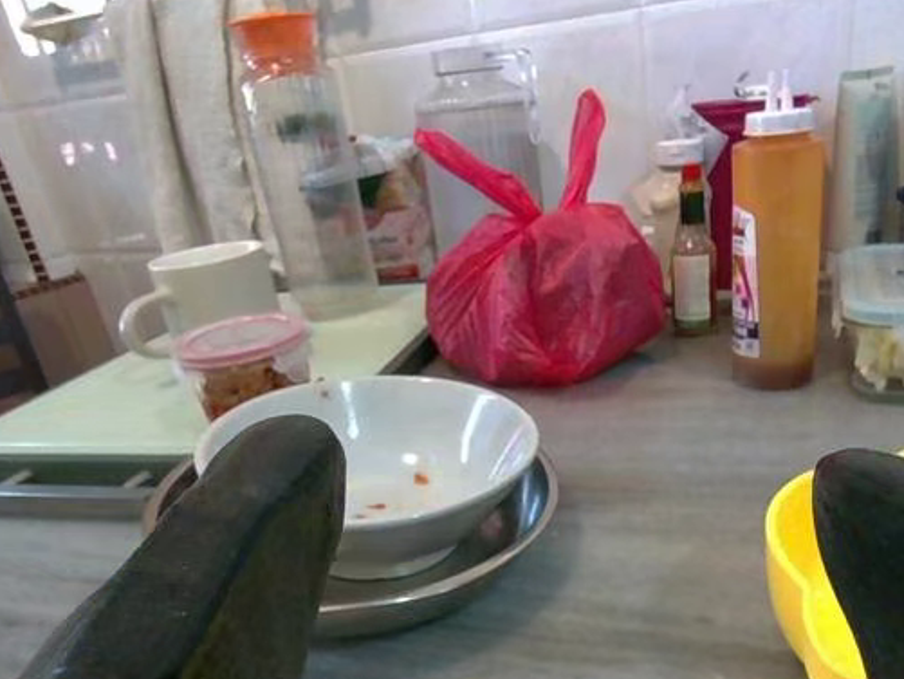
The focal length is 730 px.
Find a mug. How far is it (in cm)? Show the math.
Pixel: (222, 280)
Edges: (119, 325), (269, 261)
Size in the image = √((269 − 119)² + (325 − 261)²) = 163 px
Actual size ≈ 11.9 cm
Depth = focal length × actual size ÷ size in the image = 730 × 11.9 ÷ 163 = 53.3 cm
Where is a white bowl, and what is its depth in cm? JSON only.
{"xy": [439, 448], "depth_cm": 37.9}
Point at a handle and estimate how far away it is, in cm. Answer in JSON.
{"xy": [129, 334], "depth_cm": 53.2}
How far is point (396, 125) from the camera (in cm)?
84.8
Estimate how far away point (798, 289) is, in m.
0.447
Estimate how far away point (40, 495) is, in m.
0.425
